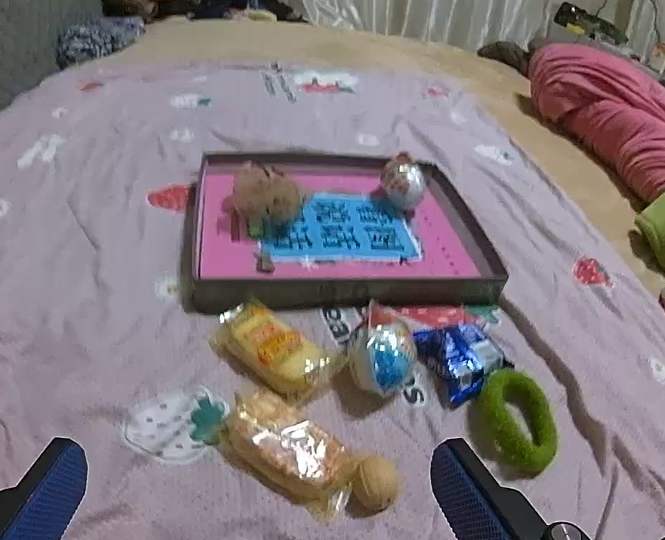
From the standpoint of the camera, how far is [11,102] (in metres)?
0.760

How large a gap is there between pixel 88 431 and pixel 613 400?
17.54 inches

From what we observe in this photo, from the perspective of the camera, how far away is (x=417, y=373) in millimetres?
345

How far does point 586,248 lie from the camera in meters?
0.548

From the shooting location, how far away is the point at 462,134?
756mm

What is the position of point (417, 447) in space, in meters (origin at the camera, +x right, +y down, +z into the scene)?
(0.062, 0.121, 0.286)

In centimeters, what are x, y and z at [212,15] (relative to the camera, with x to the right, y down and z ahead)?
(-45.6, -109.1, 159.2)

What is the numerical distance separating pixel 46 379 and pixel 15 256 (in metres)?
0.173

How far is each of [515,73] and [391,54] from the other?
1.937ft

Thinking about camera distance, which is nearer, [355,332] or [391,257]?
[355,332]

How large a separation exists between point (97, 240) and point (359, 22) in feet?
8.211

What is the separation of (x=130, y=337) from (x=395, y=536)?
248 mm

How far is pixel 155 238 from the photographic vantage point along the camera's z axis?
0.427 meters

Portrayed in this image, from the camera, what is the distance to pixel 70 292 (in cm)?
34.5

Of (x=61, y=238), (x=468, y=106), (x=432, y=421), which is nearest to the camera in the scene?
(x=432, y=421)

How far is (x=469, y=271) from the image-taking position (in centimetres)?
46.1

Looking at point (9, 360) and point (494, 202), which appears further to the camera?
point (494, 202)

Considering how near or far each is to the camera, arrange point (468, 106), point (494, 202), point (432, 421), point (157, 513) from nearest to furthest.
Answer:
point (157, 513), point (432, 421), point (494, 202), point (468, 106)

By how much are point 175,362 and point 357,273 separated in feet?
0.642

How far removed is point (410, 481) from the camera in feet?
0.869

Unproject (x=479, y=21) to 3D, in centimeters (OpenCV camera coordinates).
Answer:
(106.1, -171.3, 257.4)

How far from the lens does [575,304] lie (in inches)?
17.43

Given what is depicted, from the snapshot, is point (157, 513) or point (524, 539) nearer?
point (524, 539)
